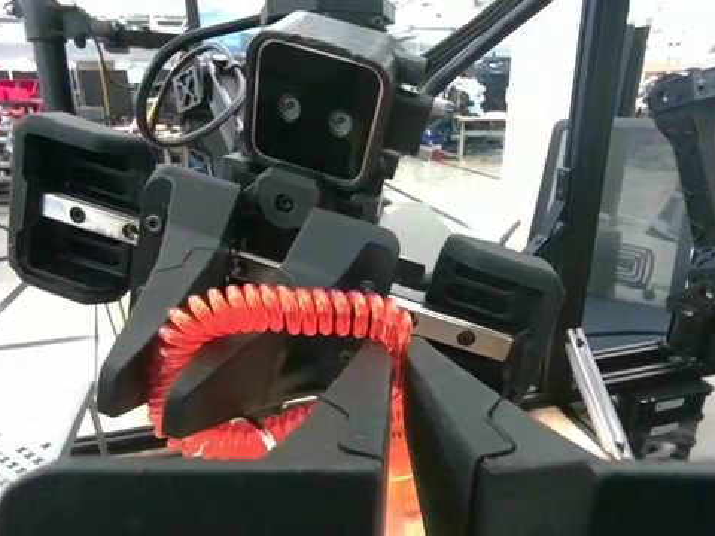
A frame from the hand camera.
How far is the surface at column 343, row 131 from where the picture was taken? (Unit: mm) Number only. 155
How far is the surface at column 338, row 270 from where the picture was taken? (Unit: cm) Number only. 13.0
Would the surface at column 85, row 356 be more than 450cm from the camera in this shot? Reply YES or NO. NO
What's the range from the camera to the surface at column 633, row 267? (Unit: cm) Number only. 158.0
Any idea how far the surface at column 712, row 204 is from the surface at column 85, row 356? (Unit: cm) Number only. 253.0
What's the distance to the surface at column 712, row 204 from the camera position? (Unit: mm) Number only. 608
